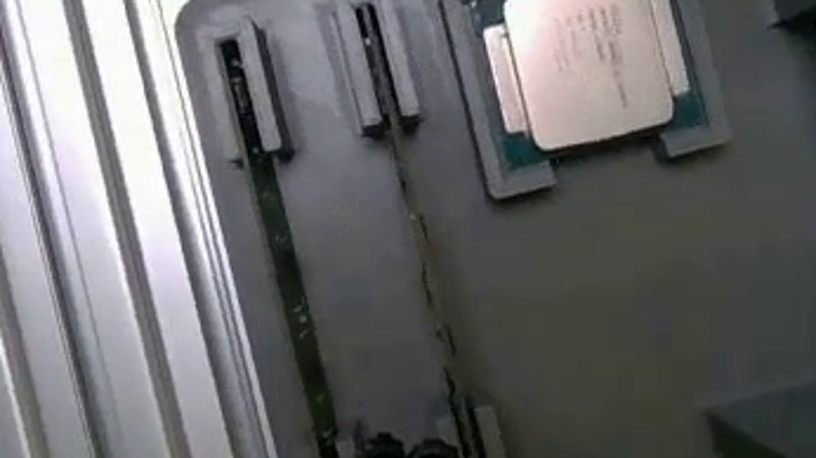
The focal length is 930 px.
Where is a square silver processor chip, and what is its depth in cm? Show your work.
Pixel: (586, 53)
Edge pixels: (516, 78), (658, 42)
Size in pixels = √((658 - 516)² + (78 - 42)²) = 146 px
Physical size ≈ 3.8 cm
Depth = focal length · physical size / size in pixels = 930 · 3.8 / 146 = 24.2 cm
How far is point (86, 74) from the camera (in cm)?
26.9
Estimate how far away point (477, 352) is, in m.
0.254
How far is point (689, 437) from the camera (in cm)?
25.1
